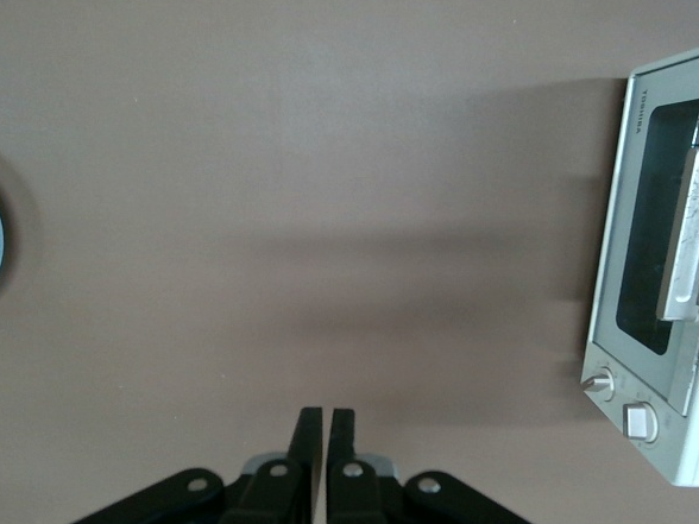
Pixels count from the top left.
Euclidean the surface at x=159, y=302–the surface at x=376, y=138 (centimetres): 32.4
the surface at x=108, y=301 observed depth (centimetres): 56.2
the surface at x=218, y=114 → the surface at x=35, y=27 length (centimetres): 20.7
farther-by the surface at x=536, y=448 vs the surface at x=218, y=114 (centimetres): 8.7
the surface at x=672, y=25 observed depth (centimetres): 48.0
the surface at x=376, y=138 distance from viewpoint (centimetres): 51.2
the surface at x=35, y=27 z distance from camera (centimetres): 49.5
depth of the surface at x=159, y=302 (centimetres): 56.1
